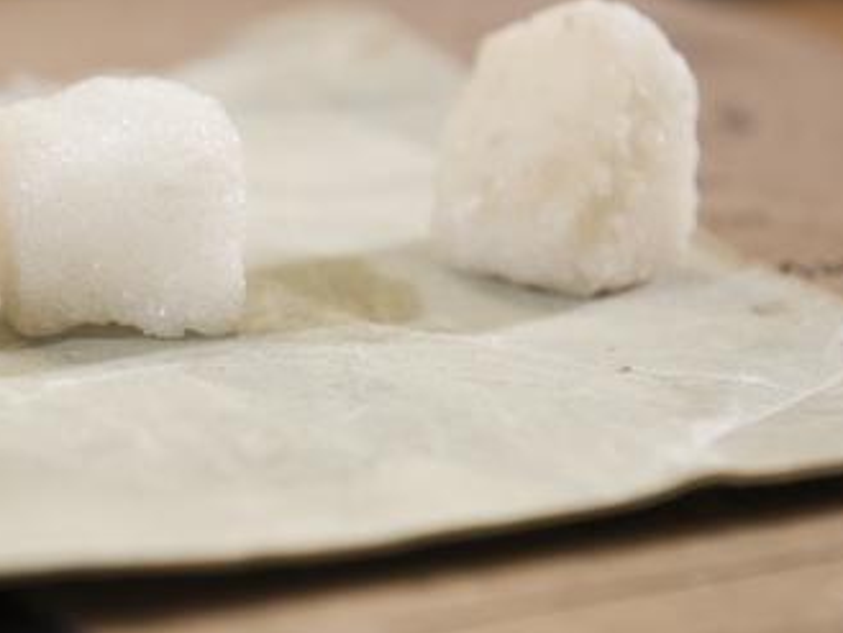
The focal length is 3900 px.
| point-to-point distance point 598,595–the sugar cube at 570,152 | 4.0 cm. |
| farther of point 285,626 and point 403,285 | Point 403,285. |
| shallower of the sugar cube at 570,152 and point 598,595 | Point 598,595. |
